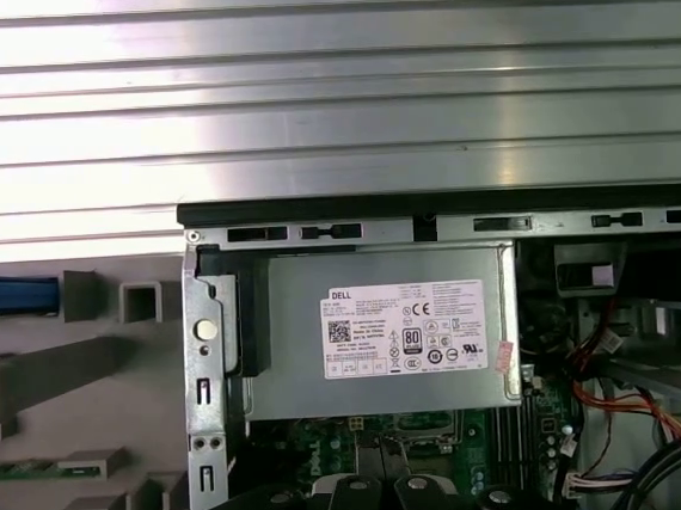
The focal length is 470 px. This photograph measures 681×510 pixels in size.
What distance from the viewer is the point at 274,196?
15.10 inches

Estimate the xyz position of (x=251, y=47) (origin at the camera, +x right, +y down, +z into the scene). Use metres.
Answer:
(-0.073, -0.170, 0.390)

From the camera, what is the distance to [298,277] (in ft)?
0.726

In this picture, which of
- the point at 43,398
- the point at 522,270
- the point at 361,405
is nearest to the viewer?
the point at 361,405

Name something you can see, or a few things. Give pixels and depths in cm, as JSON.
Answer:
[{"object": "white sticker", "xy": [388, 331], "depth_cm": 22.0}]

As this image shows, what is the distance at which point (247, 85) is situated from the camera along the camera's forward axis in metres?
0.389

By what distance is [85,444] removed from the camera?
1.199ft

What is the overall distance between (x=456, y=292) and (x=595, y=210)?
0.241 ft

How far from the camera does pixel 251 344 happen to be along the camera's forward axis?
0.688ft

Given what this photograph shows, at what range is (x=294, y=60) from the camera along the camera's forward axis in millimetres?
390

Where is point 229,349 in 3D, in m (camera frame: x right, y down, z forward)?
(-0.048, 0.041, 0.207)

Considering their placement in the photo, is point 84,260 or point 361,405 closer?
point 361,405

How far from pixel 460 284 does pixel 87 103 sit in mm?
339

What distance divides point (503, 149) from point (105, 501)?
414 millimetres

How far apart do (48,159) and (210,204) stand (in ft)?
0.835

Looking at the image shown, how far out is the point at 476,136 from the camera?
387 mm

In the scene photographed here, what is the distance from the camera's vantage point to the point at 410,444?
352 millimetres

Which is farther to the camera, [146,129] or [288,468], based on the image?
[146,129]
